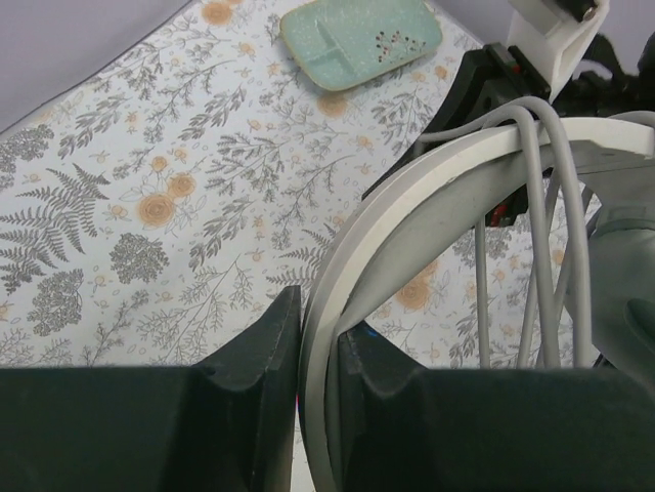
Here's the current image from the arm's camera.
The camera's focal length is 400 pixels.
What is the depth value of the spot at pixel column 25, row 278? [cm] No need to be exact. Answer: about 42 cm
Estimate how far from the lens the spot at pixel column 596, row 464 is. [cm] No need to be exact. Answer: about 3 cm
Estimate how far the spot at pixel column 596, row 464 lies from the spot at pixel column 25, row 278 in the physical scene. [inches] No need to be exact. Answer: about 20 in
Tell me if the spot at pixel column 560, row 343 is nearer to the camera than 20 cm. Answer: nope
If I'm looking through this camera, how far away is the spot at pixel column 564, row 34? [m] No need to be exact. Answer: about 0.20 m
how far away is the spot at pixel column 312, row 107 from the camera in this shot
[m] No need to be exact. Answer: about 0.53 m
